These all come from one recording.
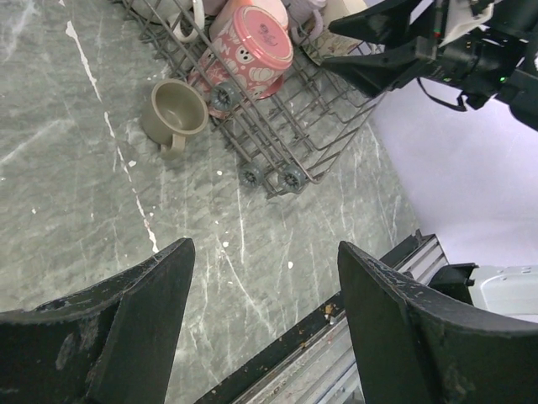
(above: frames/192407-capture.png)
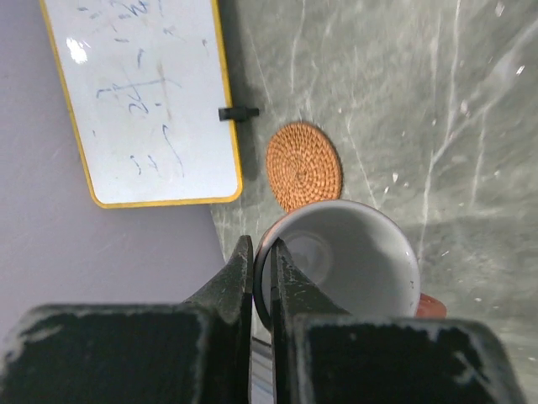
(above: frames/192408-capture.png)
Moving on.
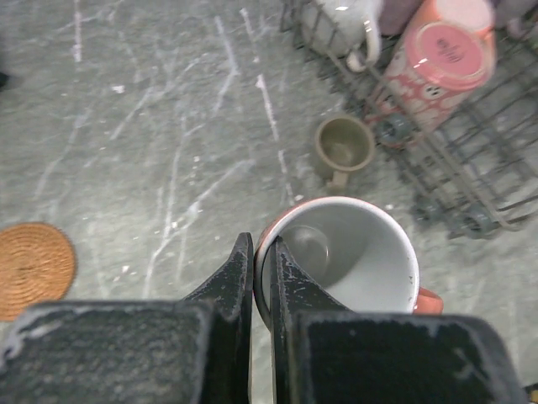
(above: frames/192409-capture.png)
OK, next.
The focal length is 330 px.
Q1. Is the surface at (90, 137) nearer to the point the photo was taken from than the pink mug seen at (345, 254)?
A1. no

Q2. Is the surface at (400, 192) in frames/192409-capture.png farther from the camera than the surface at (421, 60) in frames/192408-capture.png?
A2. yes

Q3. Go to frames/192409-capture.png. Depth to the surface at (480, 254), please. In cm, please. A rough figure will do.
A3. 39

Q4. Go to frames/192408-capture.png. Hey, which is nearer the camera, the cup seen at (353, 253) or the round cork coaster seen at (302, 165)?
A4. cup

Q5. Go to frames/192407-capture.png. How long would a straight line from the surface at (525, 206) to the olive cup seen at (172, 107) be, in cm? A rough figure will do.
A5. 69

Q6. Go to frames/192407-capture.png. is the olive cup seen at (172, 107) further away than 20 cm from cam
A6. yes

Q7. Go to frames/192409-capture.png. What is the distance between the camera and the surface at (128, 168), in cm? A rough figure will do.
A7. 38

